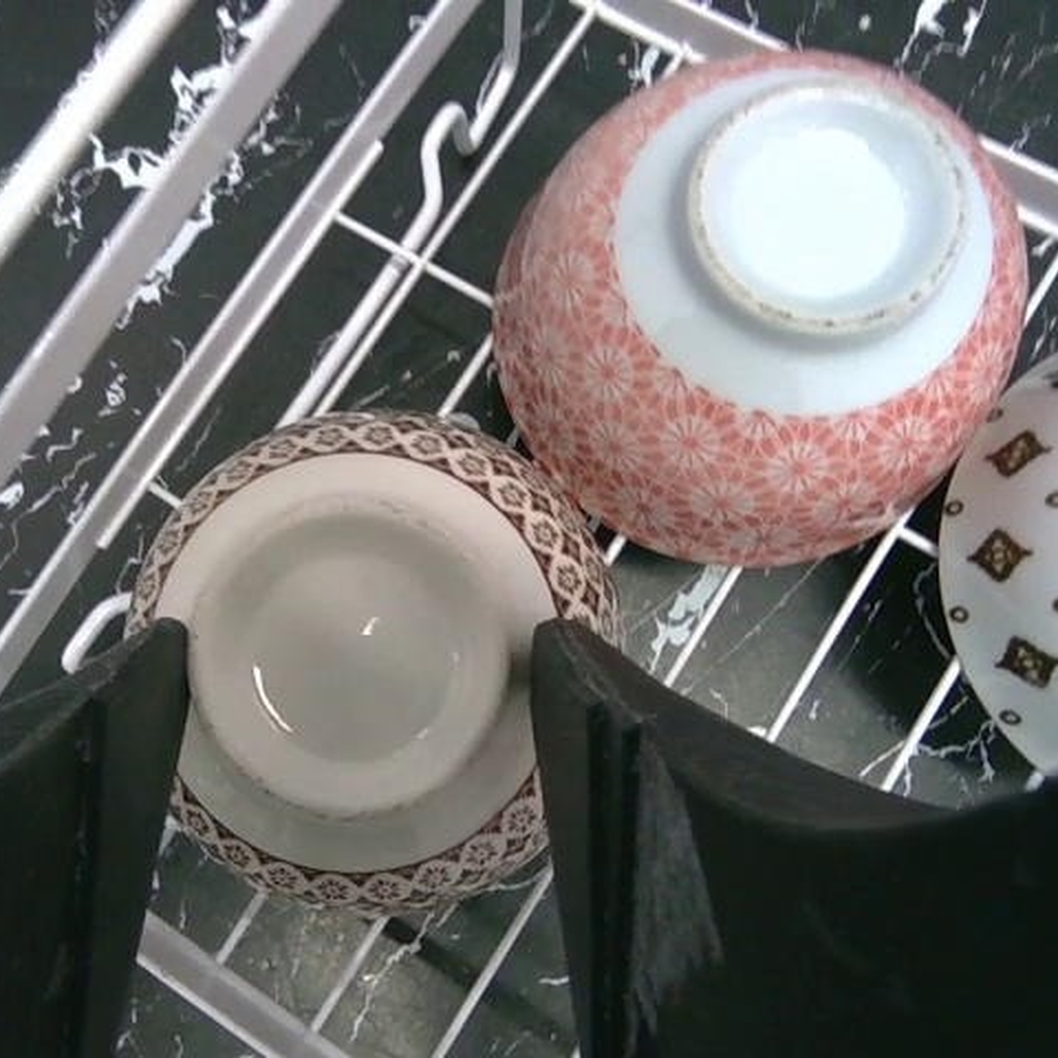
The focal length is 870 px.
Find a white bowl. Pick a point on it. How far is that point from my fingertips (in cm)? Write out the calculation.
Where the fingertips would meet: pixel (364, 635), depth ≈ 14.9 cm
White bowl: pixel (1039, 574), depth ≈ 17.0 cm
Ahead = object depth − fingertip depth = 17.0 − 14.9 = 2.1 cm
Right of the fingertips ≈ 13.2 cm
Down from the fingertips ≈ -0.9 cm
Straight-line distance = √(ahead² + right² + down²) = √(2.1² + 13.2² + (-0.9)²) = 13.4 cm
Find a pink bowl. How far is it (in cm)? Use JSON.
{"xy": [763, 289], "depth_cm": 15.0}
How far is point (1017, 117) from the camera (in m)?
0.255
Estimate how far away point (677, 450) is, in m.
0.168
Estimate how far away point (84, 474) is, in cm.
26.4
